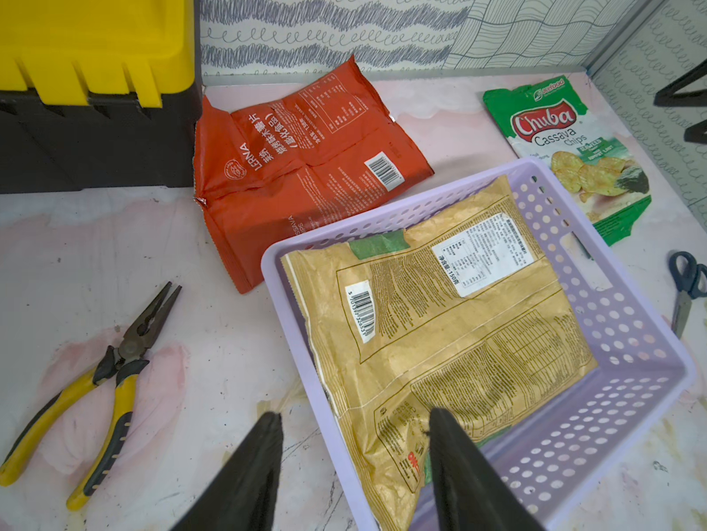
Question: Work out whether the point at (471, 507) or the point at (525, 490) is the more distant one.
Answer: the point at (525, 490)

Question: How far does the camera sit from the point at (700, 471)? A rough figure will do. Don't use digits.
Answer: thirty-three centimetres

Question: Is the point at (65, 198) farther from the camera than the point at (252, 435), or is it the other way around?
Answer: the point at (65, 198)

